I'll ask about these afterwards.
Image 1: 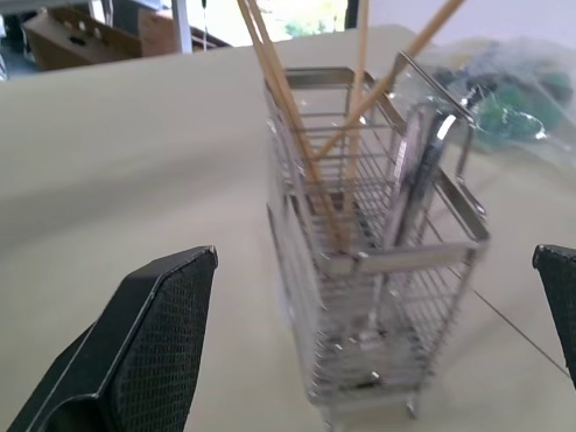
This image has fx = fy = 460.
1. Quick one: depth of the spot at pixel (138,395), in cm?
6.3
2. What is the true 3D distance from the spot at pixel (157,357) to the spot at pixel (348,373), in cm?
21.4
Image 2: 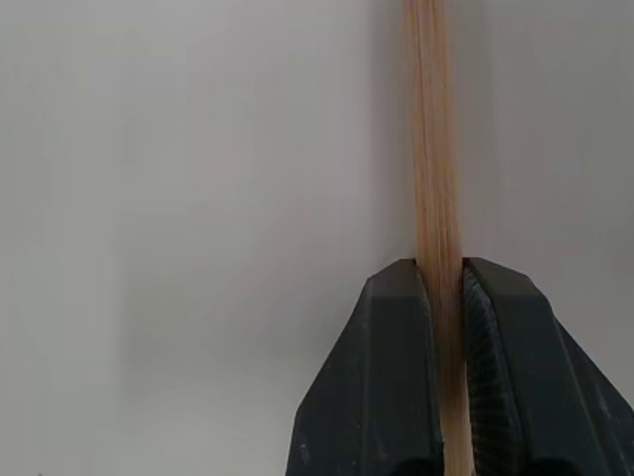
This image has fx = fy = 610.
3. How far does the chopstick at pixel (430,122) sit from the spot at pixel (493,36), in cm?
2.7
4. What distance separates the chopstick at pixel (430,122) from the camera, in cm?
9.9
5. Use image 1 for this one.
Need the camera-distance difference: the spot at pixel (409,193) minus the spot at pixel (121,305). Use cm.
17.5
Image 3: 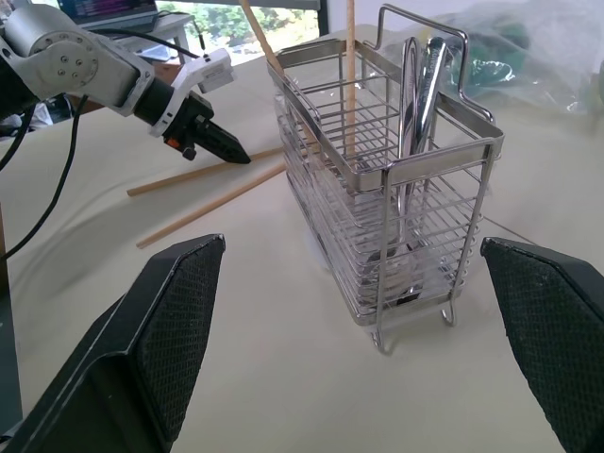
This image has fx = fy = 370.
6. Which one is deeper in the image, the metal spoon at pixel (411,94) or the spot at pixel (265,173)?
spot at pixel (265,173)
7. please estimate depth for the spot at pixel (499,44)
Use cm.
50.2
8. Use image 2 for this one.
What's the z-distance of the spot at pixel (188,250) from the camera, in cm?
10.7
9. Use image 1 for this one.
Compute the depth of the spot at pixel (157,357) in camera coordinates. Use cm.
7.0
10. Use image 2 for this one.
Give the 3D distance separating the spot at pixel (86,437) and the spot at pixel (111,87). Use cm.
6.0
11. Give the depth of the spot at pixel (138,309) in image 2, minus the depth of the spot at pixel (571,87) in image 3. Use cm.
-35.5
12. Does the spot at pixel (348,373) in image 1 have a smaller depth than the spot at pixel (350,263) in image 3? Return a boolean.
False
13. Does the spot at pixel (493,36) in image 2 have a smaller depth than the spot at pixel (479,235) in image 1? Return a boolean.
True
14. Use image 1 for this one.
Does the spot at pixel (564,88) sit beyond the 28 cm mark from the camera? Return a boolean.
True
